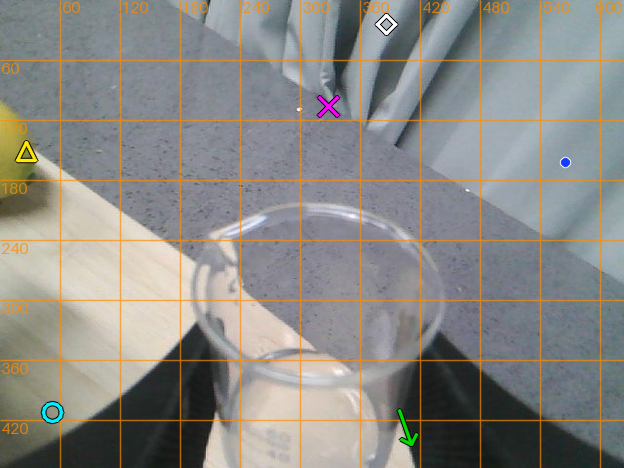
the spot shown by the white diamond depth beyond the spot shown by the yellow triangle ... 20.3 centimeters
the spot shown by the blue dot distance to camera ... 49.2 centimeters
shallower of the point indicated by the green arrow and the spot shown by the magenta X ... The point indicated by the green arrow
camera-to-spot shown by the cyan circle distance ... 22.6 centimeters
